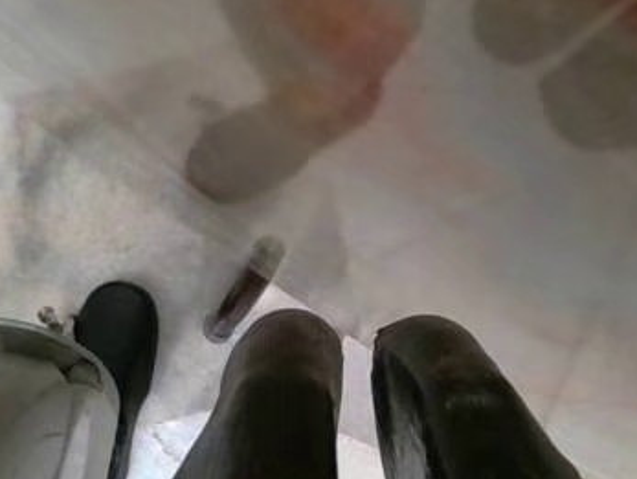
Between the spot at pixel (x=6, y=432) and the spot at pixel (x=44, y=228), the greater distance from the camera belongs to the spot at pixel (x=44, y=228).
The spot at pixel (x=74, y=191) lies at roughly 65.1 centimetres from the camera.
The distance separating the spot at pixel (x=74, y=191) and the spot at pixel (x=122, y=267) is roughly 7.8 centimetres.
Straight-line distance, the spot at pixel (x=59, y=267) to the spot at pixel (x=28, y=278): 2.9 centimetres.
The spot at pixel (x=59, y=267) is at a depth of 64.9 centimetres.
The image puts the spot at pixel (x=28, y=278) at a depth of 64.5 centimetres.
